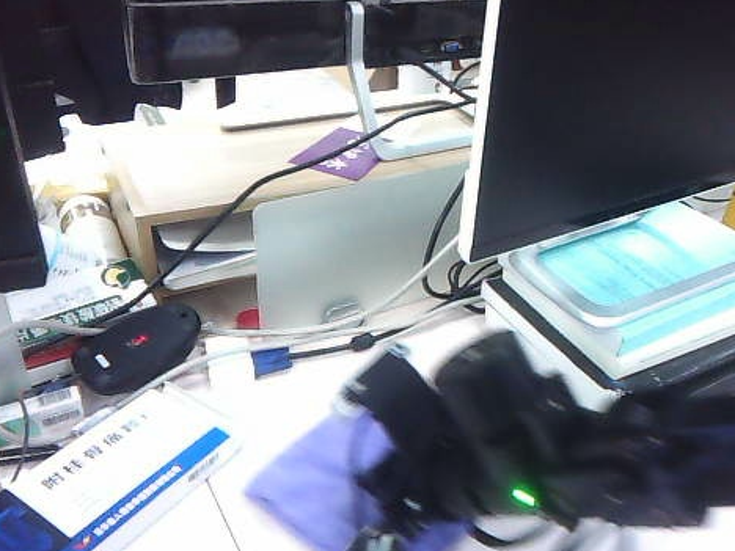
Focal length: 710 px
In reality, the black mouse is 0.066 meters wide.
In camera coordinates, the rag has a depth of 0.577 meters.
